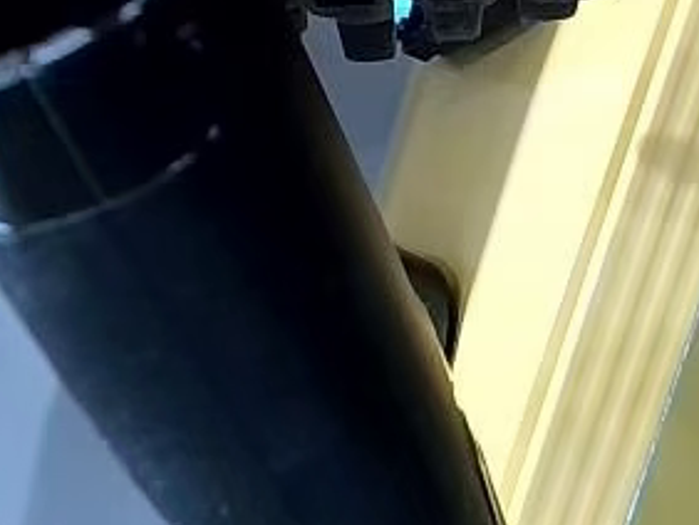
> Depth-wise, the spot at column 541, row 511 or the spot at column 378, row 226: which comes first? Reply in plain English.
The spot at column 378, row 226 is nearer.
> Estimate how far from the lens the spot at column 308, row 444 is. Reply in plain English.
Looks like 6.8 centimetres.
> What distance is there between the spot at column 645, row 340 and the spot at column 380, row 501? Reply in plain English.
It's about 21.4 centimetres.
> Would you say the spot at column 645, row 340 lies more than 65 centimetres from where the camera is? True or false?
False
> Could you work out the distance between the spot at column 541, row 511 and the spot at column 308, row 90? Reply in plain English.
I get 23.7 centimetres.
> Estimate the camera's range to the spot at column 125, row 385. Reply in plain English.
It's 6.4 centimetres away.
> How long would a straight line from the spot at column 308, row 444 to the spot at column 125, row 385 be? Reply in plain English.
1.7 centimetres or so.
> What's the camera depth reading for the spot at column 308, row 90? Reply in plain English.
The spot at column 308, row 90 sits about 6.1 centimetres away.
